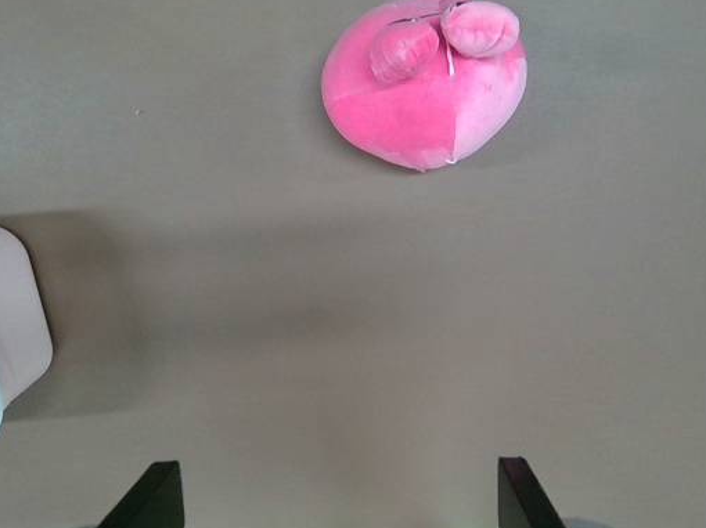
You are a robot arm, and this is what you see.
**the surface at (451, 11) further from lens than the surface at (215, 355)**
no

**Say the depth of the surface at (38, 8). I need it in mm. Leave out the unit.**
573

**Compute the depth of the surface at (496, 161) in camera coordinates. I need it in mm. Leave out the unit.**
573

**How far does the camera sit from the surface at (352, 416) (mm)? Leave out the unit.**
661

**whats closer to the camera the surface at (396, 394) or the surface at (227, 28)**
surface at (227, 28)

